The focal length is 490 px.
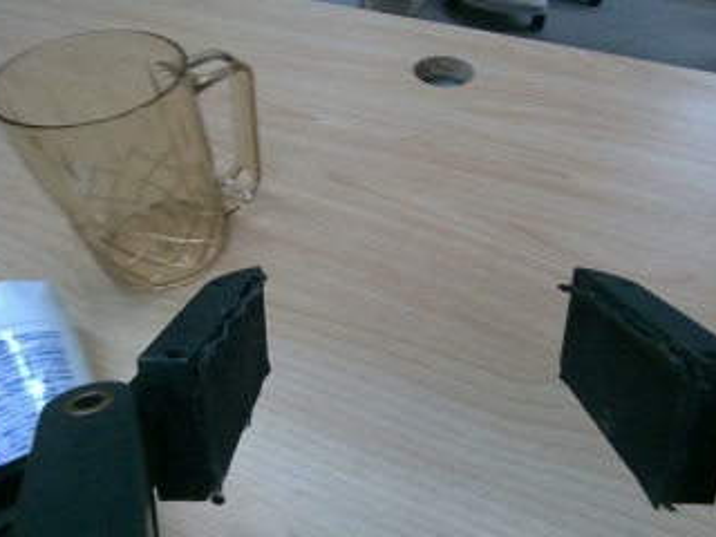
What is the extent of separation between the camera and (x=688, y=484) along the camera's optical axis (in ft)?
0.225

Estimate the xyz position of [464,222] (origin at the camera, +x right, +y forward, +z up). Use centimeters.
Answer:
(6.2, 28.3, 2.7)

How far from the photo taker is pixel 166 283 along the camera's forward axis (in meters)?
0.253

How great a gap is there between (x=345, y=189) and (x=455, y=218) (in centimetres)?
7.0

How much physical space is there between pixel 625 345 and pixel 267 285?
20.0cm

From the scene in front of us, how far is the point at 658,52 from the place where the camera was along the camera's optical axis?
161.3 centimetres

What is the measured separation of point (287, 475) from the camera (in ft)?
0.637

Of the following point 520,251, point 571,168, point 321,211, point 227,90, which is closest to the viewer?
point 520,251

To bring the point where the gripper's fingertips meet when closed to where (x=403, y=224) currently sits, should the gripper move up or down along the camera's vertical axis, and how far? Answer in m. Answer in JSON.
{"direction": "up", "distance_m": 0.032}

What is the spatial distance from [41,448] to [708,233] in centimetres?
32.7

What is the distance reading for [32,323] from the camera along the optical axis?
0.200 meters

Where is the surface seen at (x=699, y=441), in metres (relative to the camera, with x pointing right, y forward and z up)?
(0.048, 0.066, -0.024)

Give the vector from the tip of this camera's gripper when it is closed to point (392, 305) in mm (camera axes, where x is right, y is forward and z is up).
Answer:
(5, 135, -12)

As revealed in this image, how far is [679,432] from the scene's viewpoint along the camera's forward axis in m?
0.067

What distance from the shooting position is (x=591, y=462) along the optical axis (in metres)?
0.194

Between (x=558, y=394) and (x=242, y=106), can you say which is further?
(x=242, y=106)

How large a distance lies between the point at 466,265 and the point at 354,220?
7.0 cm

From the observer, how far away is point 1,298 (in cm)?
20.5

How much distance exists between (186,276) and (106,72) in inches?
4.08

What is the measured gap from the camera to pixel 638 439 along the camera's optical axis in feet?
0.248

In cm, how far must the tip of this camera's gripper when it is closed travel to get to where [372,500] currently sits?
11.3

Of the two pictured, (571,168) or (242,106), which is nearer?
(242,106)

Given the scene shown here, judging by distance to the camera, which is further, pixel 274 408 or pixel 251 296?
pixel 274 408

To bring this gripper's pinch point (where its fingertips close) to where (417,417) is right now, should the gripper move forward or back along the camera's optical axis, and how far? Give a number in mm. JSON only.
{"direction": "forward", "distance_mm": 96}

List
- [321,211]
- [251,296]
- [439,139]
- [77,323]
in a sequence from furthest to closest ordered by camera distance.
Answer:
1. [439,139]
2. [321,211]
3. [77,323]
4. [251,296]

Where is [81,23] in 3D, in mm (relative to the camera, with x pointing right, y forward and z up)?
(-260, 463, 231)

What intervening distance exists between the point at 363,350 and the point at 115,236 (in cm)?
12.7
